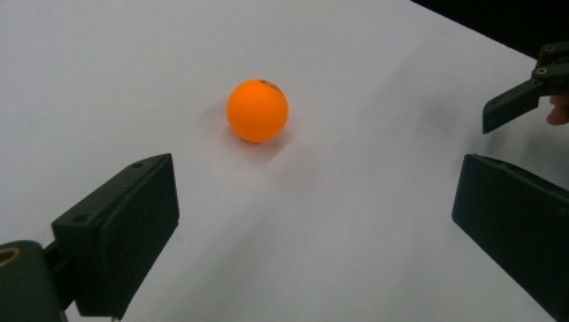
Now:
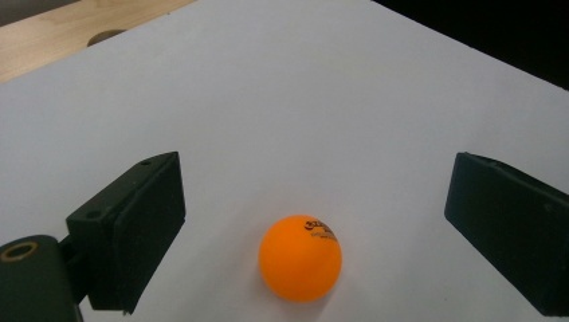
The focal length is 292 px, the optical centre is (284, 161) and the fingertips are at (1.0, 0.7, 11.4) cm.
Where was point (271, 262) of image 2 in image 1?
[236, 110]
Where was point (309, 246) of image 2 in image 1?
[261, 91]
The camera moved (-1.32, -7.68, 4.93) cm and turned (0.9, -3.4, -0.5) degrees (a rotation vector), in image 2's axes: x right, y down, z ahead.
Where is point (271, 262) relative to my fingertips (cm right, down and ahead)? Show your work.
Match in image 1: (236, 110)
Lens distortion: small
Corrected for the turn = (236, 110) rotated by (-0.9, 3.4, 0.5) degrees = (254, 115)
Shift in y = 115 - 262 = -147 px
Pixels from centre = 115 - 161 = -46 px
Depth = (focal length × move down - pixels from centre × move ahead) / shift = (292 × (-7.68) - (-46) × 4.93) / (-147) = (-2242.56 - (-226.78)) / (-147) = -2015.78 / (-147) = 13.7 cm
Right of the camera = (x - centre x) × depth / focal length = (271 - 284) × 13.7 / 292 = -0.6 cm
Down from the camera = (y - centre y) × depth / focal length = (262 - 161) × 13.7 / 292 = 4.7 cm
From the fingertips = (right, down, depth) - fingertips = (-0.6, 4.7, 13.7) - (1.0, 0.7, 11.4) = (-1.6, 4.0, 2.3) cm
Would closing now pinch that exact spot? no
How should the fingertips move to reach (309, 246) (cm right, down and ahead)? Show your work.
Match in image 1: (261, 91)
Lens distortion: small
Corrected for the turn = (261, 91) rotated by (-0.9, 3.4, 0.5) degrees = (279, 96)
Shift in y = 96 - 246 = -150 px
Pixels from centre = 96 - 161 = -65 px
Depth = (focal length × move down - pixels from centre × move ahead) / shift = (292 × (-7.68) - (-65) × 4.93) / (-150) = (-2242.56 - (-320.45)) / (-150) = -1922.11 / (-150) = 12.8 cm
Right of the camera = (x - centre x) × depth / focal length = (309 - 284) × 12.8 / 292 = 1.1 cm
Down from the camera = (y - centre y) × depth / focal length = (246 - 161) × 12.8 / 292 = 3.7 cm
From the fingertips = (right, down, depth) - fingertips = (1.1, 3.7, 12.8) - (1.0, 0.7, 11.4) = (0.1, 3.0, 1.4) cm
Would closing now pinch that exact spot? no
